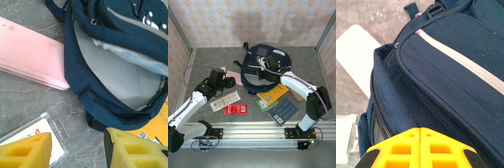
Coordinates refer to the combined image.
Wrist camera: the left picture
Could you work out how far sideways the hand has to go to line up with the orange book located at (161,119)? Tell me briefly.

Something like 211 mm to the right.

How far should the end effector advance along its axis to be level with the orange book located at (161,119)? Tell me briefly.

Looks like 204 mm.

